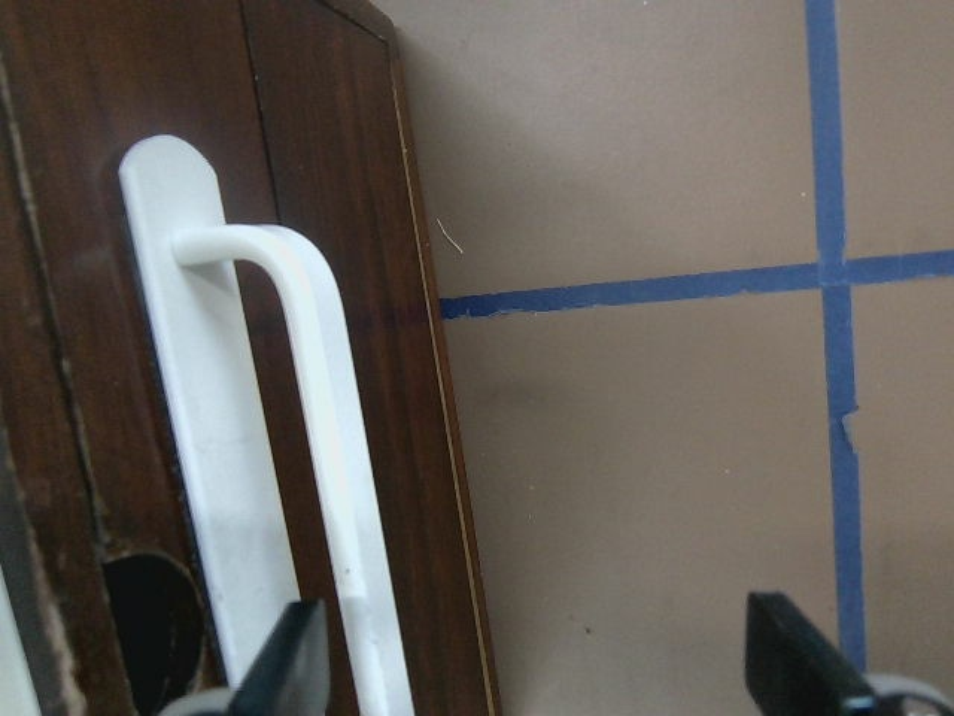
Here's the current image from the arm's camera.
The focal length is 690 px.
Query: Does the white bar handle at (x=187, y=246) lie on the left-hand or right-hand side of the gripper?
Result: left
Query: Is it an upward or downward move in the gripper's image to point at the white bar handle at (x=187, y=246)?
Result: up
